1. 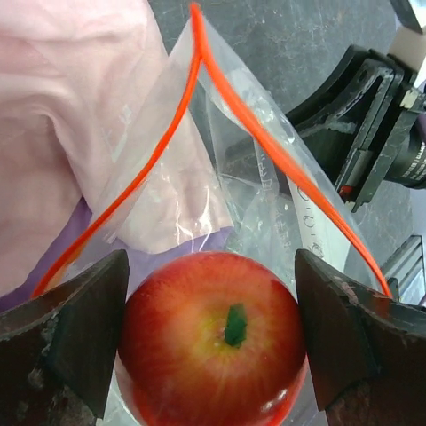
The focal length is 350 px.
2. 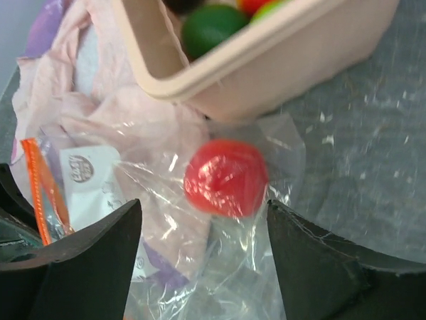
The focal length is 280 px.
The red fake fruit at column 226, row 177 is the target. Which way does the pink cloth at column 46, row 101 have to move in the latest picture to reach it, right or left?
right
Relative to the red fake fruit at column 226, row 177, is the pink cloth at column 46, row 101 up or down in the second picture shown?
up
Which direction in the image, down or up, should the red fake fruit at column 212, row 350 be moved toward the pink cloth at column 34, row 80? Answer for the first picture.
up
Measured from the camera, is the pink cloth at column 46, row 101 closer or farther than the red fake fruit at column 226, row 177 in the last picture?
farther
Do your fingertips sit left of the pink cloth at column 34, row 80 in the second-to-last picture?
no
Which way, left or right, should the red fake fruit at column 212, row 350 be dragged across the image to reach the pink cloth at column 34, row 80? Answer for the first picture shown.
left
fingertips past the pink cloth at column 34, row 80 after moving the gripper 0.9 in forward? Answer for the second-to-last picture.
no
